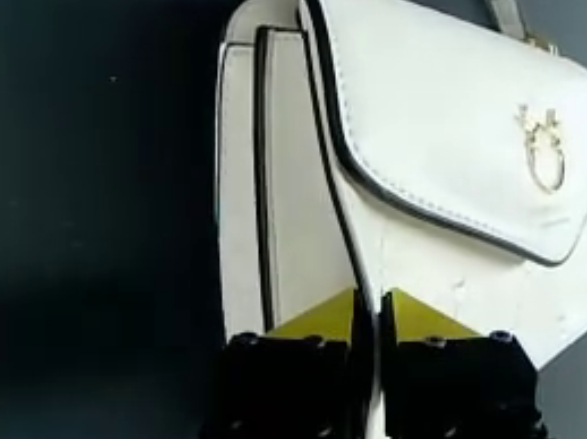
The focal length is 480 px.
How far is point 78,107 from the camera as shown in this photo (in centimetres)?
11.8

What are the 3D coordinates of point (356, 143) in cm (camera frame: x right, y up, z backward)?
(1.5, 1.7, -10.9)

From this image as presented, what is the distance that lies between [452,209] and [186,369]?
91 mm

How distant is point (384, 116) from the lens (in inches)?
4.53

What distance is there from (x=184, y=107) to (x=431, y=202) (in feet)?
0.241

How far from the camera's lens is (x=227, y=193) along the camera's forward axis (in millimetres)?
131

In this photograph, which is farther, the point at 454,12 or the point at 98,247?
the point at 454,12

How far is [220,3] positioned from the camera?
141 mm

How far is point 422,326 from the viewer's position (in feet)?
0.317

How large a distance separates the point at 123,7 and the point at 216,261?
77mm

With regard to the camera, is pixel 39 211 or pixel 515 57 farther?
pixel 515 57

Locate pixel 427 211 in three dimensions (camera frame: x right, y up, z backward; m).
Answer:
(0.035, 0.002, -0.122)

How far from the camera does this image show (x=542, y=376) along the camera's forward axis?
0.929 ft

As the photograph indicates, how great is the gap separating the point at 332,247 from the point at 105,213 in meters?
0.062

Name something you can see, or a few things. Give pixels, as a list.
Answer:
- gold clasp (545, 145)

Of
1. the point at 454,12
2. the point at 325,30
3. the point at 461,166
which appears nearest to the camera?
the point at 325,30

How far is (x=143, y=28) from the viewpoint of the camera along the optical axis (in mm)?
127

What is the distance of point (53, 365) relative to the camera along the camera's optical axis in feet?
0.377
